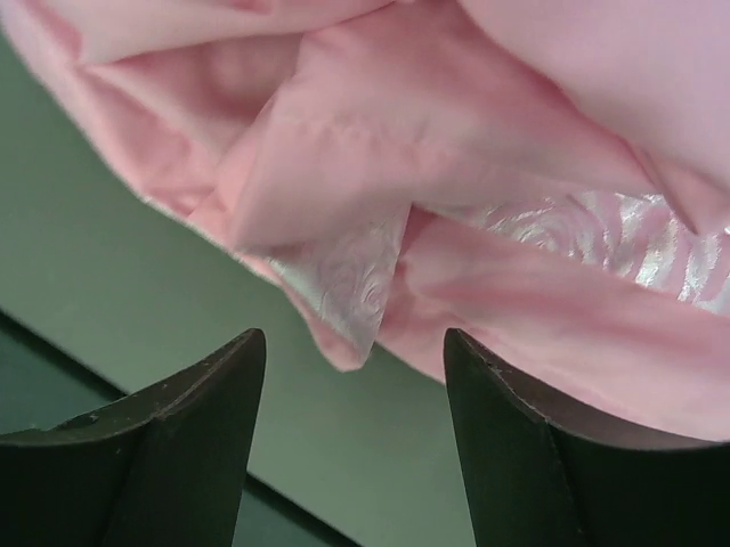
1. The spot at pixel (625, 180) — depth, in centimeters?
Looks like 11 centimeters.
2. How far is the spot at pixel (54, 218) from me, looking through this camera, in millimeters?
About 179 millimeters.
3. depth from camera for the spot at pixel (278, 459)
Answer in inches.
It's about 8 inches away.
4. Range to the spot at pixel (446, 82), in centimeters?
10 centimeters from the camera.
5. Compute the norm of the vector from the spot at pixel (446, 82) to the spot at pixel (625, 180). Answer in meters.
roughly 0.05 meters
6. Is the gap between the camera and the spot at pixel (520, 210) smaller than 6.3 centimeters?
No
